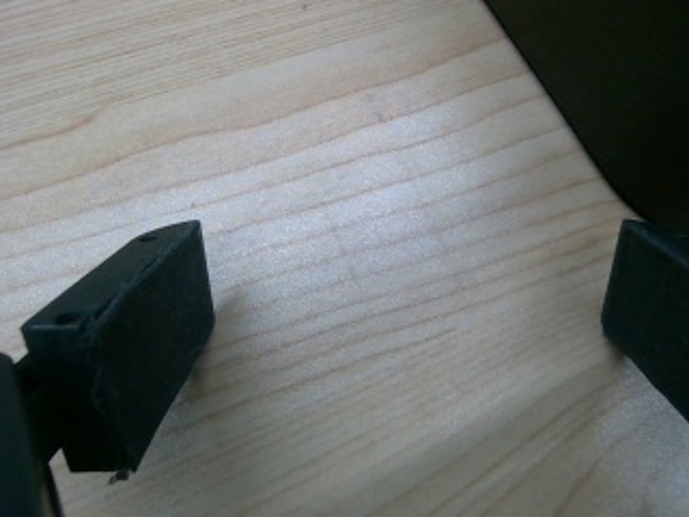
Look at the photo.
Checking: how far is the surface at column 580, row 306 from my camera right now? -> From where the picture was taken, the surface at column 580, row 306 is about 9.7 centimeters away.
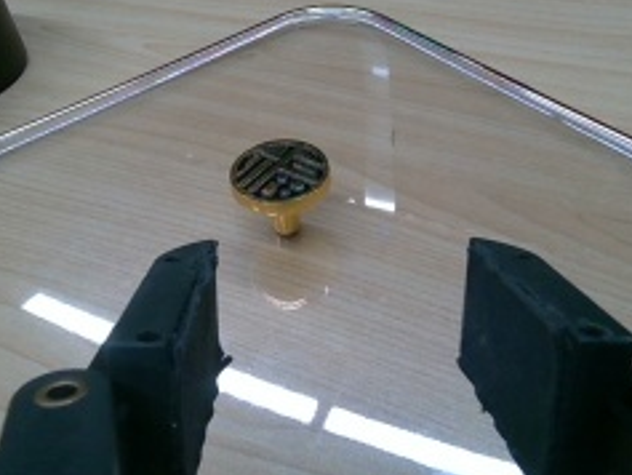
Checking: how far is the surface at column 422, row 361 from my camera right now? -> From where the picture was taken, the surface at column 422, row 361 is about 17.1 centimeters away.
